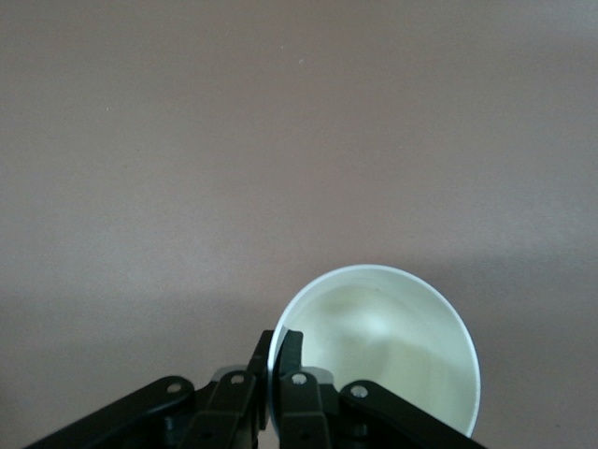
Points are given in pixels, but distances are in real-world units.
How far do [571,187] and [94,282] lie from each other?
41.6 centimetres

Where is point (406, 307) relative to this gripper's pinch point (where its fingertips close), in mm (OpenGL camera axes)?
(60, 25, -8)

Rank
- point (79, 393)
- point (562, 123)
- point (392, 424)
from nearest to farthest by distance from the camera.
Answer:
point (392, 424), point (79, 393), point (562, 123)

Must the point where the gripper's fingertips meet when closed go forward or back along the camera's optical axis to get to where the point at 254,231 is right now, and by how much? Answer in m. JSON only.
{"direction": "forward", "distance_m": 0.141}

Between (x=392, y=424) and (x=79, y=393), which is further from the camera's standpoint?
(x=79, y=393)

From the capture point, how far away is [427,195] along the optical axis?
0.311 metres

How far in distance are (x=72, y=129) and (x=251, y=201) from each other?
17.0cm

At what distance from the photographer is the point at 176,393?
10.9 centimetres

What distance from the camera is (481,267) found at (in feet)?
0.999

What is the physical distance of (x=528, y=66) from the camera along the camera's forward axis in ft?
1.065

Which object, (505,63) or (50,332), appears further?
(505,63)

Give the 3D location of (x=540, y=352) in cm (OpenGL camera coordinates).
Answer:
(19.7, -10.2, -29.7)

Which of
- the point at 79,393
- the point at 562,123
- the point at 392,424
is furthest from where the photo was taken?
the point at 562,123

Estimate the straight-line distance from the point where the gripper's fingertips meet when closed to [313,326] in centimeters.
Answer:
4.5

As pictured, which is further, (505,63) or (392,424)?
(505,63)

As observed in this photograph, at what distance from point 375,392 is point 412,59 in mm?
305

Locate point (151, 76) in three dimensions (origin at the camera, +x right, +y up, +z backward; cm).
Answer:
(-13.3, 13.5, -31.9)

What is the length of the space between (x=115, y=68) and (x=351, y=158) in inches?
8.85

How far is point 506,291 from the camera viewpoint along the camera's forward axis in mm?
302

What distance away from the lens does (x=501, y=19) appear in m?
0.329

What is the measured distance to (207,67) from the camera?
32.1 centimetres

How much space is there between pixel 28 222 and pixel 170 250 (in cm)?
12.4

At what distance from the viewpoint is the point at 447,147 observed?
0.316 metres

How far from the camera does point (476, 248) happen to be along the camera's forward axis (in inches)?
12.05

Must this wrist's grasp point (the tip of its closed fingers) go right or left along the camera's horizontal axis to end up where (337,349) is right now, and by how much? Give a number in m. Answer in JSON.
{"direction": "right", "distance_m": 0.031}

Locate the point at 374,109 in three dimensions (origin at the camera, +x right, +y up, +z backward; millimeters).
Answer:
(64, 104, -318)

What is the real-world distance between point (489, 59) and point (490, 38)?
0.020 meters
